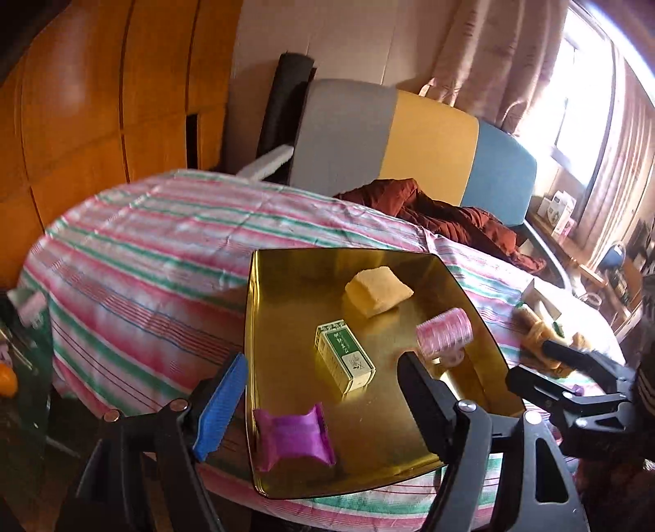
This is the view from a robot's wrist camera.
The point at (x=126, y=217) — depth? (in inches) 16.5 in
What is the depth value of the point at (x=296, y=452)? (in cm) 16.4 cm
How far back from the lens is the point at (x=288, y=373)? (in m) 0.249 m
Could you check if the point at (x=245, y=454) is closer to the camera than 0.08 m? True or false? false
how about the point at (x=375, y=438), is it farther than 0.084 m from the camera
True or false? true
